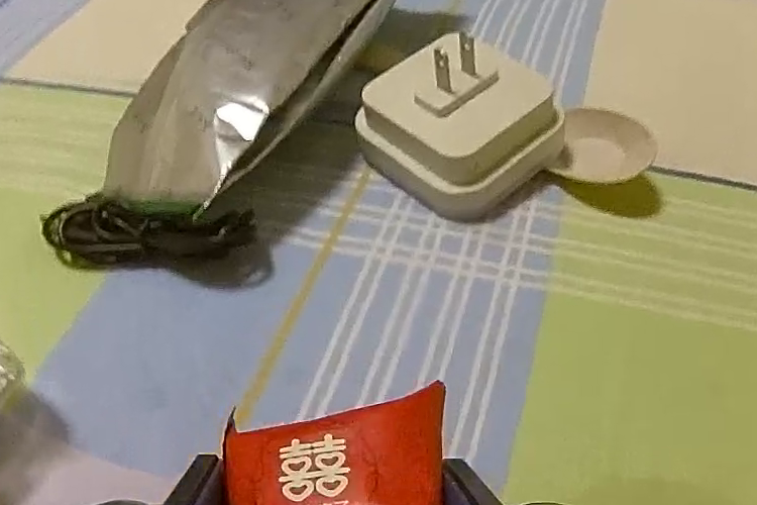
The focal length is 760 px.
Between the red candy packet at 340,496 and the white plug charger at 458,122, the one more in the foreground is the red candy packet.
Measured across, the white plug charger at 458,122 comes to 7 cm.
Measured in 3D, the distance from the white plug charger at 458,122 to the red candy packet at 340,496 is 16 cm.
